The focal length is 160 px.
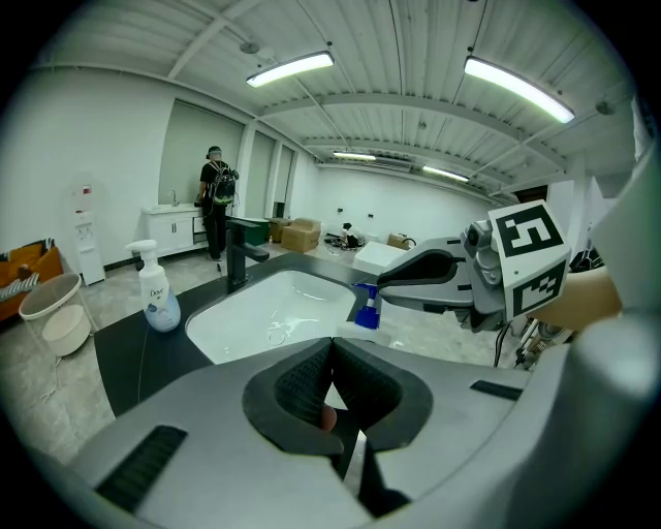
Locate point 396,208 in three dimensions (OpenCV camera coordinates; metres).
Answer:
(2.059, -1.737, 4.553)

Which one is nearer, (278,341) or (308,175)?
(278,341)

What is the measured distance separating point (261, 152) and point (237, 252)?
13.550 feet

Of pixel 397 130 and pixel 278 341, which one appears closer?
pixel 278 341

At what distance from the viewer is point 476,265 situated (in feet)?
0.400

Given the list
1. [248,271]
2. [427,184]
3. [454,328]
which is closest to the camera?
[248,271]

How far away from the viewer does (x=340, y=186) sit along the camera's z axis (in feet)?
16.080

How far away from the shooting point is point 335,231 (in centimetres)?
520.6

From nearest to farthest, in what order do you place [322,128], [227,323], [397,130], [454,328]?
[227,323] < [454,328] < [397,130] < [322,128]

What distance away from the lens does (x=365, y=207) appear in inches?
189.21

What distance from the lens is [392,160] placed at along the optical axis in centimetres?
376.4

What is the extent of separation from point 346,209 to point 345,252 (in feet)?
6.065

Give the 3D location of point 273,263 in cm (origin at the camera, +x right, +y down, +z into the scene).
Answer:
(-23.7, 0.2, 62.4)

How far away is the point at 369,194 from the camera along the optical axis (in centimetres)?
468.5

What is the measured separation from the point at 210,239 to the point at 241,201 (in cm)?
141.4

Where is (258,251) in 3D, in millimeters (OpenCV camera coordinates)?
(-182, -30, 376)

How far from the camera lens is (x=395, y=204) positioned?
4.539m

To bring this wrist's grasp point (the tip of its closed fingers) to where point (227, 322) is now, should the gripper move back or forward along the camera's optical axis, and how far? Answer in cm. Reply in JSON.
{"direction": "forward", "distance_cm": 23.9}

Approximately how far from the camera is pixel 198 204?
1.972 metres

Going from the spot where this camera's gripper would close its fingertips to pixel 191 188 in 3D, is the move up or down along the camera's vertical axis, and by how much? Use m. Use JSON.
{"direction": "up", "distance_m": 1.359}

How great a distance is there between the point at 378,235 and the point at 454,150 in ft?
10.283

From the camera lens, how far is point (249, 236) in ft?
9.575

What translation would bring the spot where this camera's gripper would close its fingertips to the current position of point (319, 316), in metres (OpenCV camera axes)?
(-0.044, 0.126, 0.400)

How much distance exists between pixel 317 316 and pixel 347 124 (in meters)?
3.947

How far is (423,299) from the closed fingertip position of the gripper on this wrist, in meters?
0.096

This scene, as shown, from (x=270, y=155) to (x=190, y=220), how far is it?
9.055 ft

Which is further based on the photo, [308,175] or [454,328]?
[308,175]
